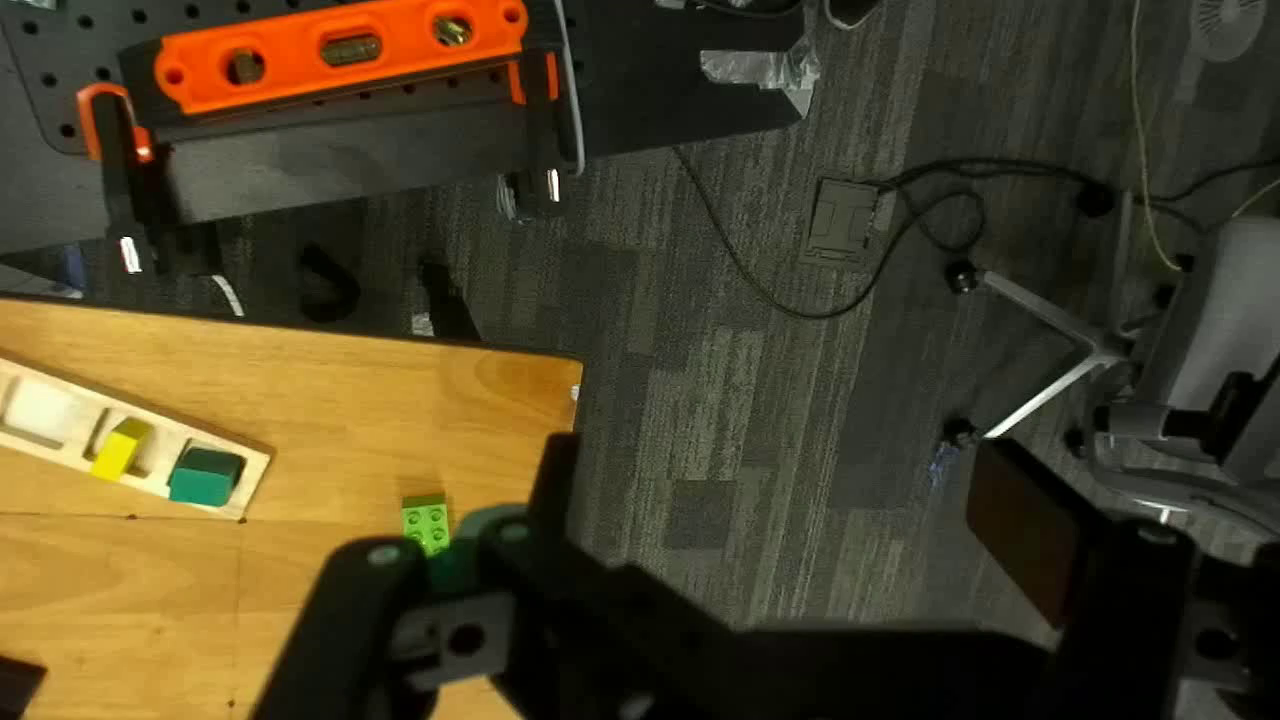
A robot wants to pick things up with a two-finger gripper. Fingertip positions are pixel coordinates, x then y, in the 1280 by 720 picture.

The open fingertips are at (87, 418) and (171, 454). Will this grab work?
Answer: Yes

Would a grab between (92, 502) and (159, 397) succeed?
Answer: Yes

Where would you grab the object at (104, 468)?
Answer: [[92, 434], [155, 463]]

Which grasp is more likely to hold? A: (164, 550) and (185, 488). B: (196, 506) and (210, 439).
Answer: B

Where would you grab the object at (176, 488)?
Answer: [[191, 519], [212, 426]]

